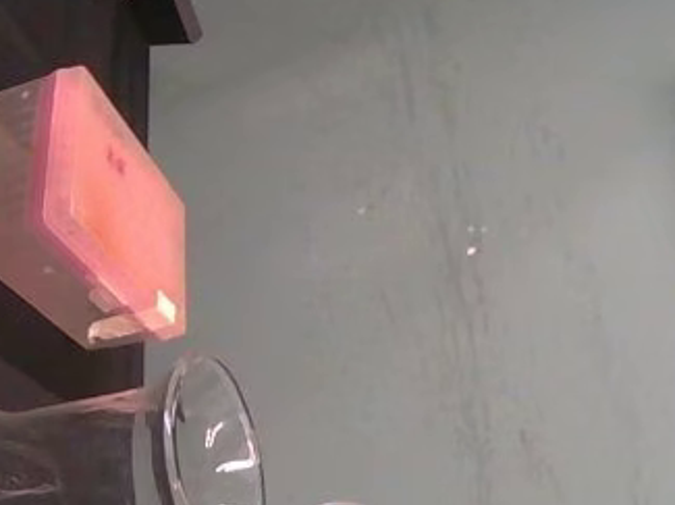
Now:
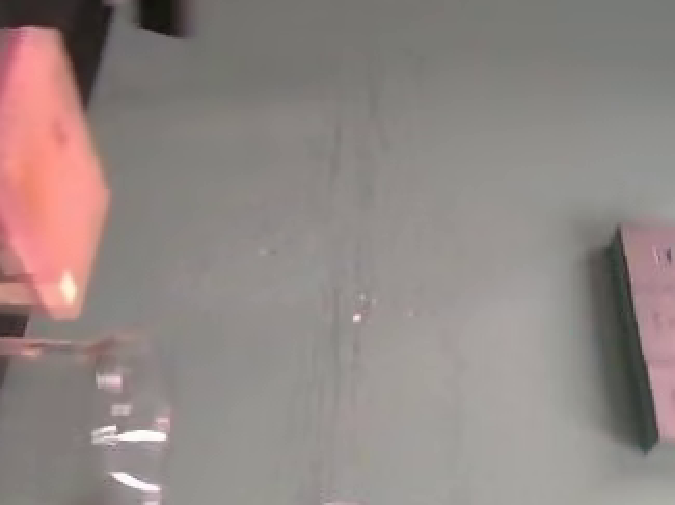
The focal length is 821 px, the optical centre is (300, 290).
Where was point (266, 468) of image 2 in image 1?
[417, 422]
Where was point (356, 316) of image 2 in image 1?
[470, 250]
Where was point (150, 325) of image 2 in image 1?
[270, 310]
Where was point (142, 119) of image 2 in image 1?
[211, 113]
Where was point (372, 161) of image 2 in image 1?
[447, 88]
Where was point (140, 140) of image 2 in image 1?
[215, 134]
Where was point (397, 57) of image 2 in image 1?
out of view
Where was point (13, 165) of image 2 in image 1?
[79, 208]
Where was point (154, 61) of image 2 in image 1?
[208, 52]
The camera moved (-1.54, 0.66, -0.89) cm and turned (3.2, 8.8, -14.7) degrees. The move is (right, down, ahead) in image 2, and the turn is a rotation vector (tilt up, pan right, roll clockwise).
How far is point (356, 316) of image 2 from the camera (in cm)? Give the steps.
Match in image 1: (470, 250)
Lens distortion: small
Without the rotation = (470, 250) rotated by (-3.2, -8.8, 14.7) degrees = (342, 323)
Shift in x = 342 - 356 = -14 px
Pixels from centre = 342 - 300 = 42 px
Depth = (focal length * move right - pixels from centre * move ahead) / shift = (821 * (-1.54) - 42 * (-0.89)) / (-14) = (-1264.34 - (-37.38)) / (-14) = -1226.96 / (-14) = 87.6 cm
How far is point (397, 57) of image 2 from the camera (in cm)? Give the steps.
Match in image 1: out of view, so can't triangulate
Estimated depth ~ 107.7 cm
